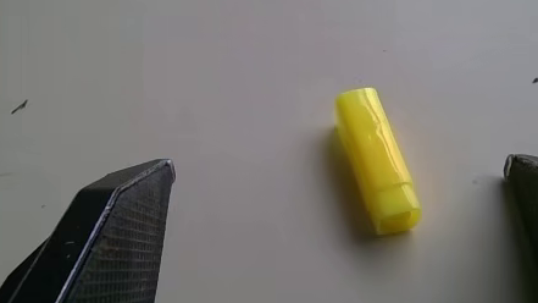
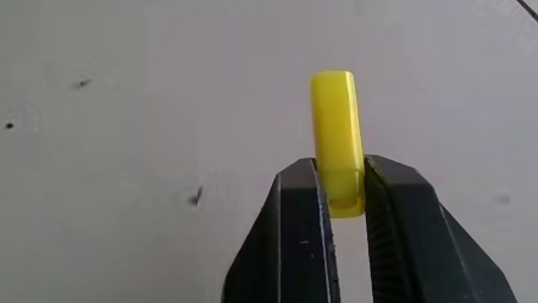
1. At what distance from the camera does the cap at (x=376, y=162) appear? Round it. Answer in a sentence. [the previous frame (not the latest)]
Along the camera's viewing axis, the cap at (x=376, y=162) is 0.10 meters out.
